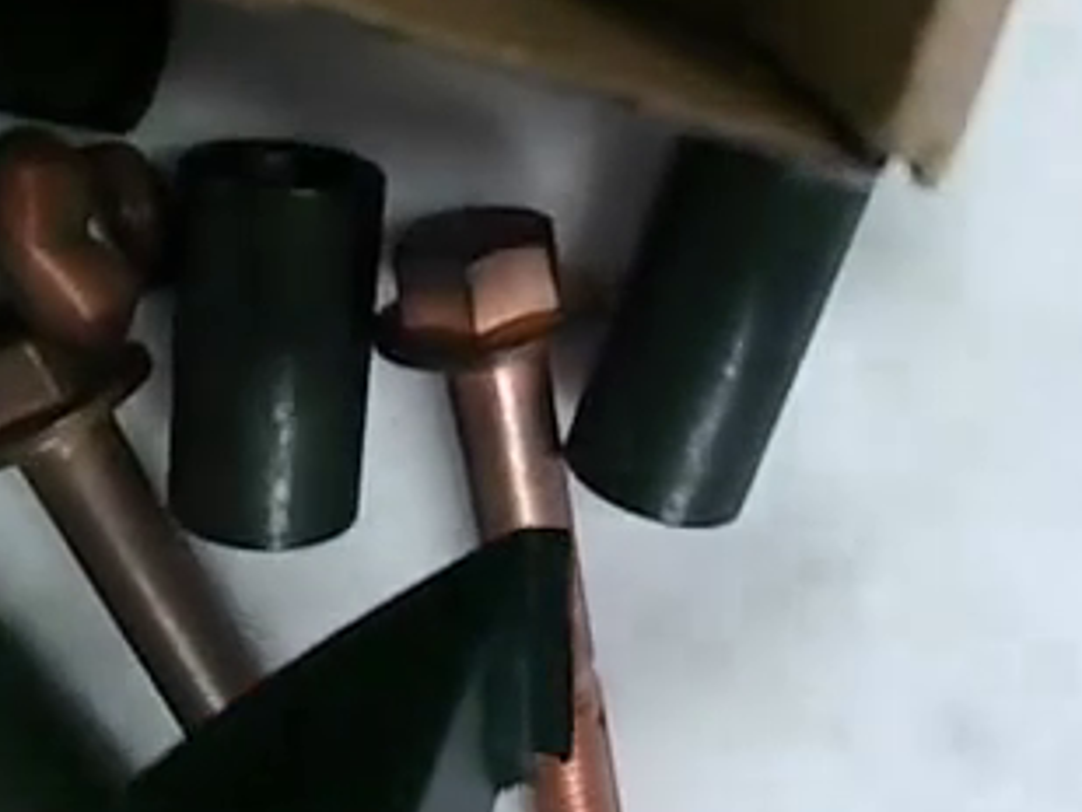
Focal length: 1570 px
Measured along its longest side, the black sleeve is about four centimetres.
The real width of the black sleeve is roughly two centimetres.
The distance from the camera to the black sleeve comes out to fourteen centimetres.
